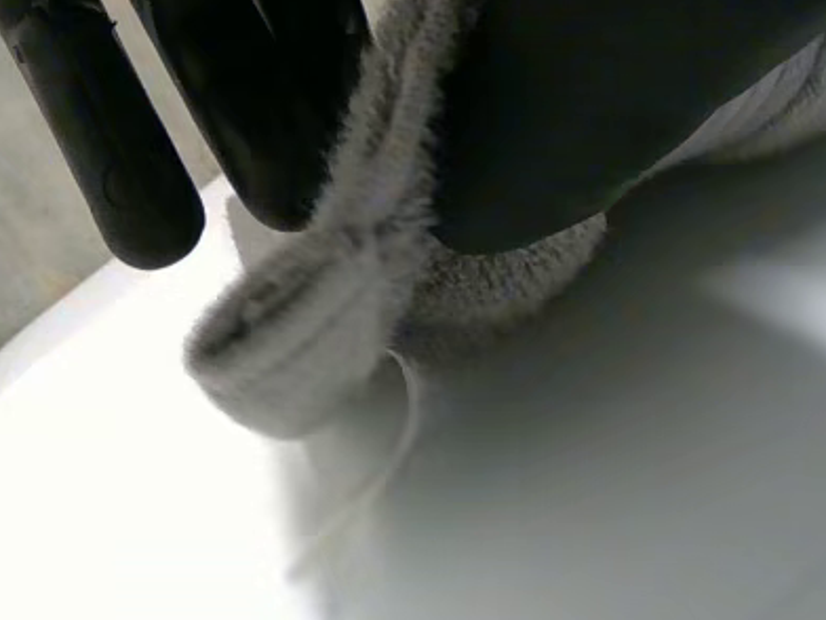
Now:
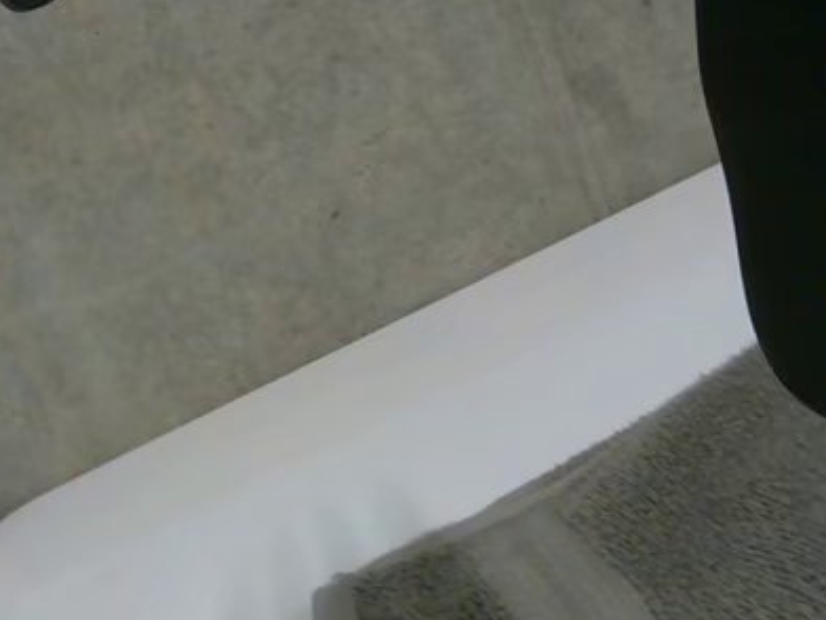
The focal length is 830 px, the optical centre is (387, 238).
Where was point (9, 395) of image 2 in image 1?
out of view
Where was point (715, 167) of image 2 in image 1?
out of view
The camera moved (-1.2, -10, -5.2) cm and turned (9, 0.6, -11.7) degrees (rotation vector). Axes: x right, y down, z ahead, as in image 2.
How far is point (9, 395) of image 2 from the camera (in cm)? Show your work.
Match in image 1: out of view, so can't triangulate
Depth ≈ 62.7 cm
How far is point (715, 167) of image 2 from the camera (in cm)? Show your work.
Match in image 1: out of view, so can't triangulate
Depth ≈ 70.6 cm
